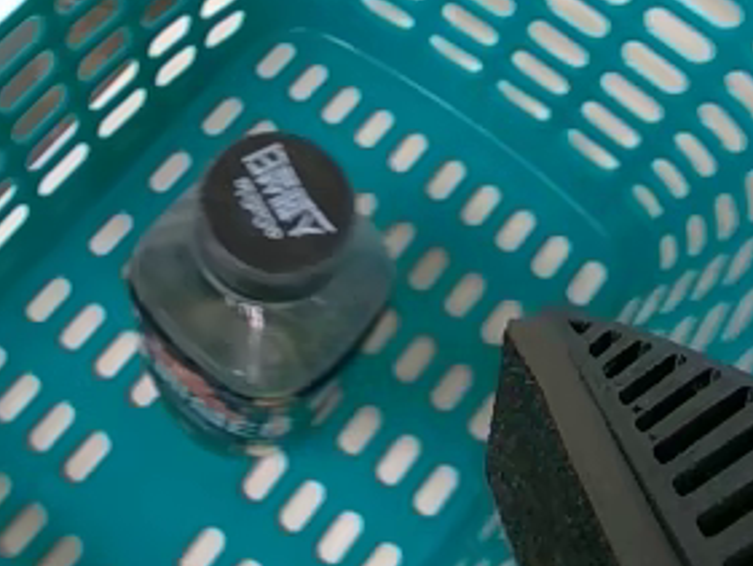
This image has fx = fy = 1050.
Operator: the black cap, width
In m, please.
Robot: about 0.04 metres
